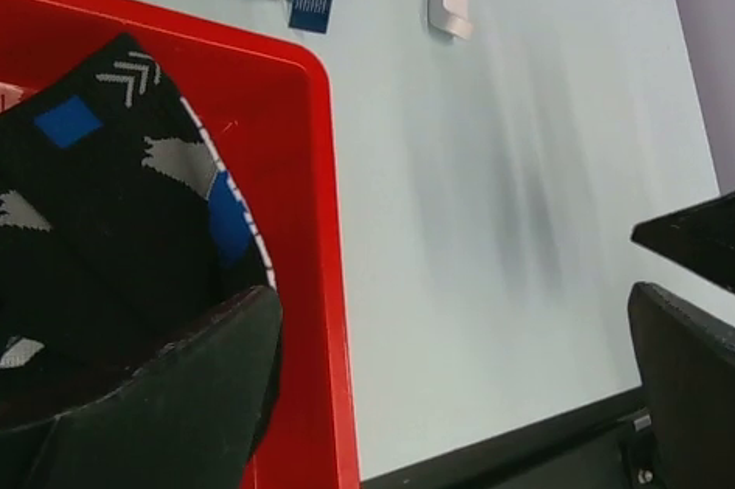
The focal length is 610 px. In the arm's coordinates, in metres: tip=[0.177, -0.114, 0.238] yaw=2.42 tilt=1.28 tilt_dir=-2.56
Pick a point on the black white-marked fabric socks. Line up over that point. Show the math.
Black white-marked fabric socks: pixel (95, 204)
Where the gripper would land: (154, 348)
Gap right in the image: about -0.046 m
Gap up in the image: about 0.058 m
Image right, in the arm's axes = (cos(yaw), sin(yaw)) = (cos(2.42), sin(2.42)) = (-0.751, 0.661)
Image up, in the arm's axes = (-sin(yaw), cos(yaw)) = (-0.661, -0.751)
Move = gap right * image right + gap up * image up = -0.046 * (-0.751, 0.661) + 0.058 * (-0.661, -0.751) = (-0.004, -0.074) m
Goal = tip + move = (0.177, -0.114) + (-0.004, -0.074) = (0.173, -0.188) m
Length of the move = sqrt((-0.004)^2 + (-0.074)^2) = 0.074 m
Lined up before moving (within 0.02 m)? 0.074 >= 0.02, so no
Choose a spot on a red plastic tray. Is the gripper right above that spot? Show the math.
Red plastic tray: pixel (317, 188)
Where the gripper would land: (154, 348)
Gap right in the image: about 0.053 m
Gap up in the image: about 0.082 m
Image right, in the arm's axes = (cos(yaw), sin(yaw)) = (cos(2.42), sin(2.42)) = (-0.751, 0.661)
Image up, in the arm's axes = (-sin(yaw), cos(yaw)) = (-0.661, -0.751)
Move = gap right * image right + gap up * image up = 0.053 * (-0.751, 0.661) + 0.082 * (-0.661, -0.751) = (-0.094, -0.027) m
Goal = tip + move = (0.177, -0.114) + (-0.094, -0.027) = (0.083, -0.141) m
Length of the move = sqrt((-0.094)^2 + (-0.027)^2) = 0.098 m
Lined up (within 0.02 m)? 0.098 >= 0.02, so no
